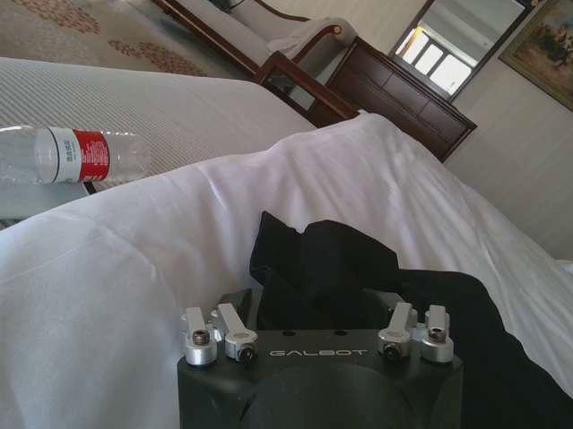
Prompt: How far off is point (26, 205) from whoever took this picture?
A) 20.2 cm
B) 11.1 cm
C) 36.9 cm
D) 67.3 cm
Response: C

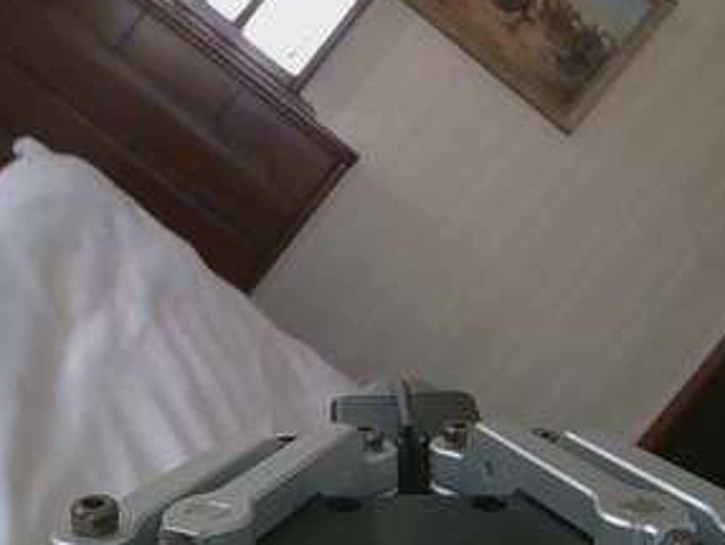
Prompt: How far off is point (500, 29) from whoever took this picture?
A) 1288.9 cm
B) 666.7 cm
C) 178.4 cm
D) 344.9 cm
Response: D

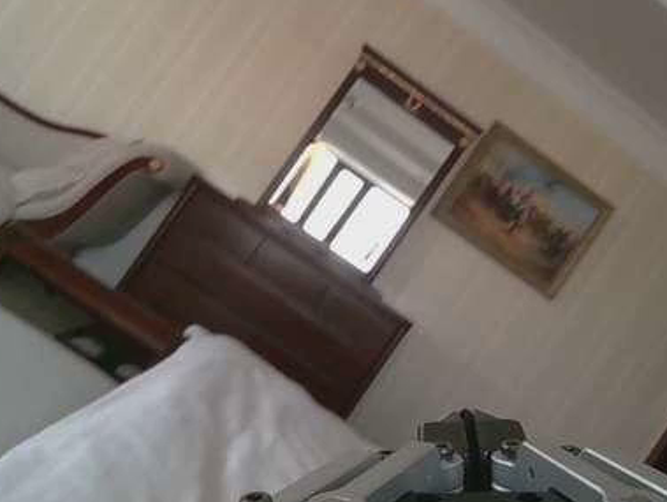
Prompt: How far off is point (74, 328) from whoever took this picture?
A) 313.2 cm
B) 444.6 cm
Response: A

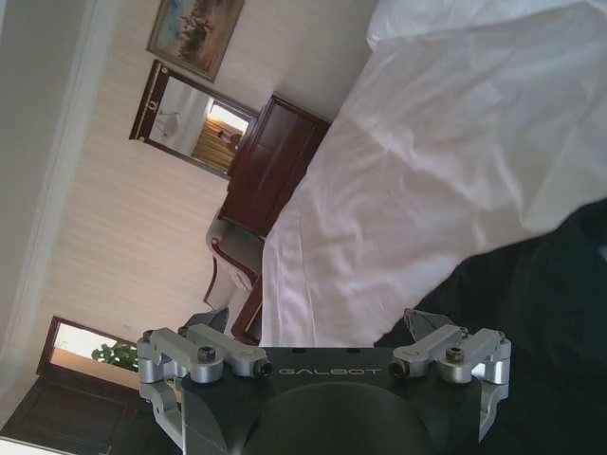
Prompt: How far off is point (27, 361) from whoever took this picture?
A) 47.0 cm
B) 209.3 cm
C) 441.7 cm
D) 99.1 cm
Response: C

